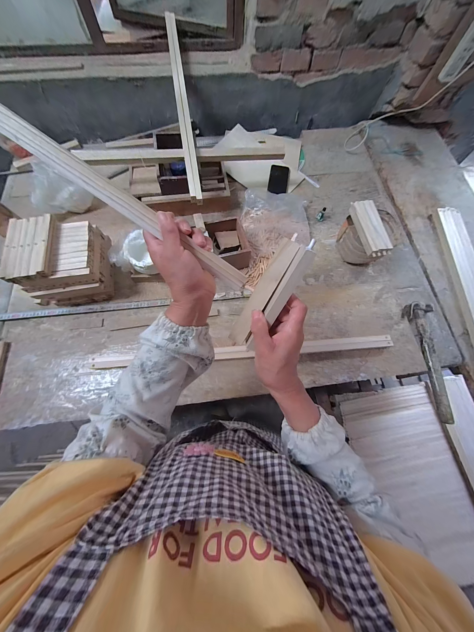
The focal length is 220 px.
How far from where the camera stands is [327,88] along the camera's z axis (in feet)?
2.85

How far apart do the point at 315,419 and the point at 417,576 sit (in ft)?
0.52

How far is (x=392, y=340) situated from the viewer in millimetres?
634

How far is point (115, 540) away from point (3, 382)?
662mm

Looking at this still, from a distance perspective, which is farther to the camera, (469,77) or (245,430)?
(469,77)

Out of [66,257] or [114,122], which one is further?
[114,122]

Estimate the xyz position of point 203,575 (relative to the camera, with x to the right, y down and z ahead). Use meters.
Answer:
(-0.025, 0.192, 0.160)

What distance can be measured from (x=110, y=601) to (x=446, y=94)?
1.54m

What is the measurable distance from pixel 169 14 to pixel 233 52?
0.24 metres

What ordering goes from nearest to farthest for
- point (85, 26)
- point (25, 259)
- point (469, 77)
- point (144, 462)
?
1. point (144, 462)
2. point (25, 259)
3. point (85, 26)
4. point (469, 77)

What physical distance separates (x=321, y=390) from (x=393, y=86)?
4.634ft

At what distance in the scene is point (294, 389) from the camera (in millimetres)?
310

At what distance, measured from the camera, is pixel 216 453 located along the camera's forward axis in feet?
0.90

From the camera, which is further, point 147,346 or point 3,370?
point 3,370

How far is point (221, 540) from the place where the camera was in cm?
17.7

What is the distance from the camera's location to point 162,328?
0.29 meters

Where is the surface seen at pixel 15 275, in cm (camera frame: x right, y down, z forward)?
(-50.7, -9.3, 49.5)

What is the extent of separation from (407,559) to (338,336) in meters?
0.49

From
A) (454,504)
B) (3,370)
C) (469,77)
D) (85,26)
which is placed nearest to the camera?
(3,370)

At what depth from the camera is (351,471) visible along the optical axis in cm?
29.4

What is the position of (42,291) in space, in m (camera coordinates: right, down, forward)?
(-0.498, -0.062, 0.554)

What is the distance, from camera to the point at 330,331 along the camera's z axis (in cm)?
65.6

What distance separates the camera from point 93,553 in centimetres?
15.5
